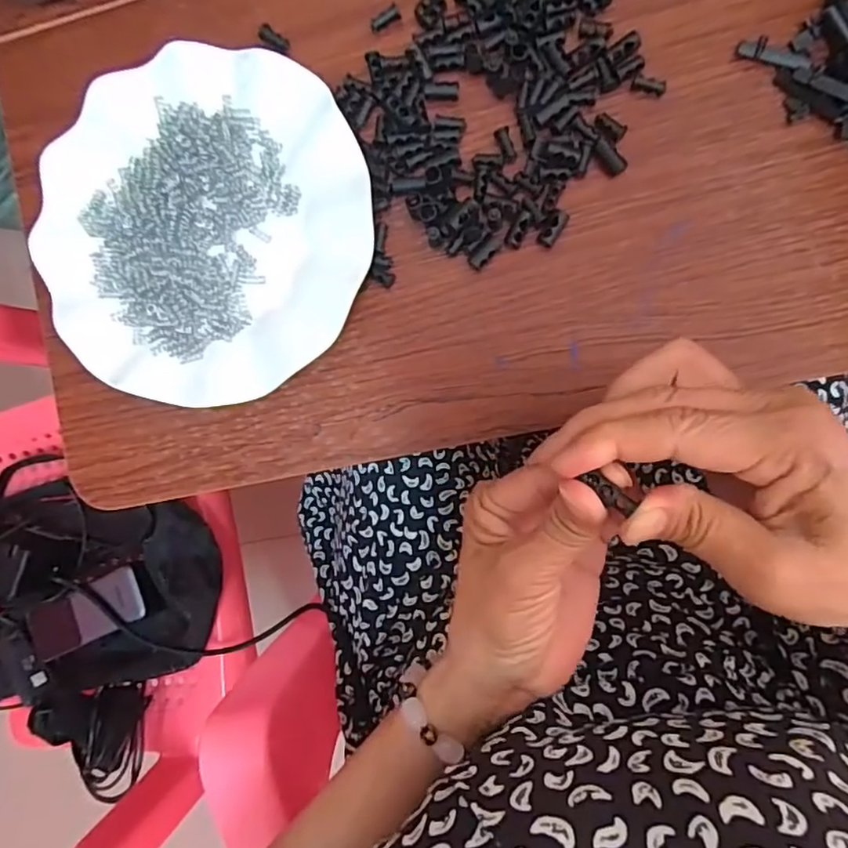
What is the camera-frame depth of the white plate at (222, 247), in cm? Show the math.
Opposite edges: (196, 41), (196, 407)
True size parallel to the image plane ≈ 20.2 cm
Size in the image = 407 - 41 = 366 px
Focal length ≈ 580 px
Distance from the camera = focal length · true size / size in the image = 580 · 20.2 / 366 = 32.0 cm
